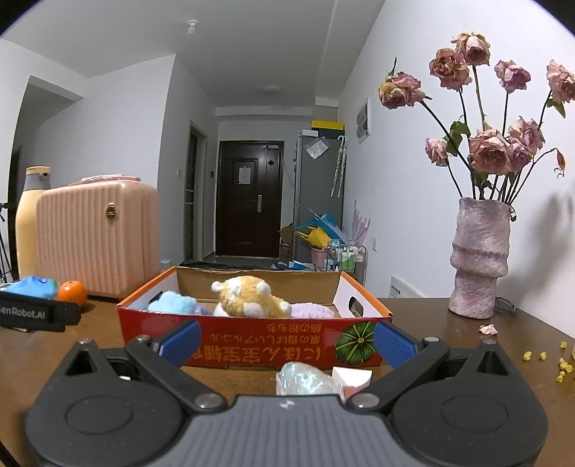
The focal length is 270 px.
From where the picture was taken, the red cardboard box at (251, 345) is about 28.4 centimeters away.
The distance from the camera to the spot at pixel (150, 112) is 230.4 centimeters.
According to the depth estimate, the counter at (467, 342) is 35.4 centimeters from the camera.
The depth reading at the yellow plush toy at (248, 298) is 27.9 centimeters.
